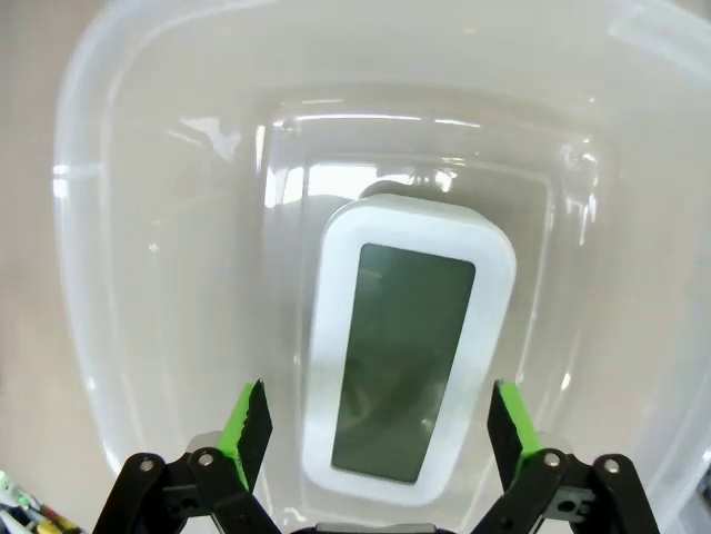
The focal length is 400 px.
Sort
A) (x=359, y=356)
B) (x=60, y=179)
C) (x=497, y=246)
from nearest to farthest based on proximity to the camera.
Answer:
1. (x=497, y=246)
2. (x=359, y=356)
3. (x=60, y=179)

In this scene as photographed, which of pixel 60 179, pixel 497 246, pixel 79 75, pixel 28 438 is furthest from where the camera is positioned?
pixel 28 438

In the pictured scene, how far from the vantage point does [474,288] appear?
13.4 centimetres

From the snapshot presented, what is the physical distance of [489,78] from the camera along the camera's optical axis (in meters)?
0.154

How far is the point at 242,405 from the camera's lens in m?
0.119

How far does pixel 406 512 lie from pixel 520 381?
0.124 meters

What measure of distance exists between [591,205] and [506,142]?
0.051 metres

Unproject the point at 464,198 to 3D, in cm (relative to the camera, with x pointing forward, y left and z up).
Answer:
(17.5, -5.0, 3.5)

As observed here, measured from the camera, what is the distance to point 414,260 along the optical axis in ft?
0.449

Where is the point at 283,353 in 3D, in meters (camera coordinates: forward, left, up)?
(0.214, 0.039, -0.042)

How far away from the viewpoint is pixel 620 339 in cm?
17.8

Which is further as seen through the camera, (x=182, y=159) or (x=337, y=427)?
(x=182, y=159)

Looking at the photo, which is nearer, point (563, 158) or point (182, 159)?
point (563, 158)

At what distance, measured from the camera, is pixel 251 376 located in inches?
8.77

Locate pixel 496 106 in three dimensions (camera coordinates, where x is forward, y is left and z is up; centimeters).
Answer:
(15.8, -6.2, 7.4)

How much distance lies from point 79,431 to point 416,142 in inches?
14.06

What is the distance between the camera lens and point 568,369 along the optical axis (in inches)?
7.44

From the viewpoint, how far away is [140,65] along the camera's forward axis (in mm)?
178

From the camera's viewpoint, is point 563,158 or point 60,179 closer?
point 563,158

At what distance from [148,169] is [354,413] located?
0.166m

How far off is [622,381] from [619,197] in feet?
0.336

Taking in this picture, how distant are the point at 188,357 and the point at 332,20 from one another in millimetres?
203

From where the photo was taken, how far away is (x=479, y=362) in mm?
143
